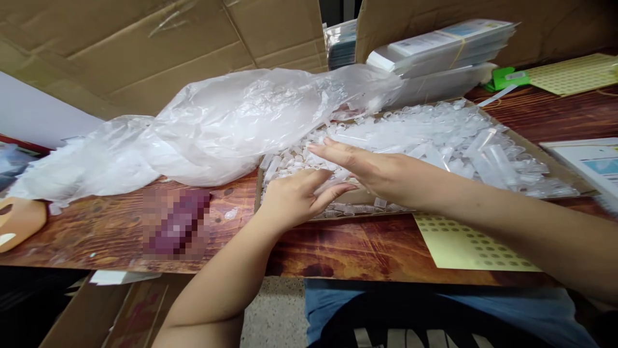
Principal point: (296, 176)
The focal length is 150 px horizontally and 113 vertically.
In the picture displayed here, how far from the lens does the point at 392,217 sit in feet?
0.81

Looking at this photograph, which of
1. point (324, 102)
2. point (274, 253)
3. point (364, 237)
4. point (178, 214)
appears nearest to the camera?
point (324, 102)

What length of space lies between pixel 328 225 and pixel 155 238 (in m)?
0.35

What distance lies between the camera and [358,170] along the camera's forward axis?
14.5 centimetres

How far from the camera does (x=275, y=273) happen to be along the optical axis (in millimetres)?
244

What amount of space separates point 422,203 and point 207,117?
0.899 ft

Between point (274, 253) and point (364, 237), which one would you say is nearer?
point (364, 237)

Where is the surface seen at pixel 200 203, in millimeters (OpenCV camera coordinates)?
(-232, 86, 373)

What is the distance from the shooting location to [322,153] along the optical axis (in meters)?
0.15

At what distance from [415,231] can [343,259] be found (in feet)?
0.40

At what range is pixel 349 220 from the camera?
0.26 meters

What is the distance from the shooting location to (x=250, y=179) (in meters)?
0.37

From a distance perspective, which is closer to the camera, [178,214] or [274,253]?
[274,253]

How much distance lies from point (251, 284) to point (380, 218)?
0.23 m

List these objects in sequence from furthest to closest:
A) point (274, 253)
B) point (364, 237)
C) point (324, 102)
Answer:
point (274, 253), point (364, 237), point (324, 102)

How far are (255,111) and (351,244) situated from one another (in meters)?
0.29

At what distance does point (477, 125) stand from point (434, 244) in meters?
0.27

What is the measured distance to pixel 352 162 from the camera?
0.465 ft

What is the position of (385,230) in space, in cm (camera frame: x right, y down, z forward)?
(13.9, 11.1, 24.0)

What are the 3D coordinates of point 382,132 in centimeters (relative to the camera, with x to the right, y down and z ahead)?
(15.5, -10.6, 28.0)

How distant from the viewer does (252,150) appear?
0.22 meters

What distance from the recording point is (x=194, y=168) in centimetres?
30.9
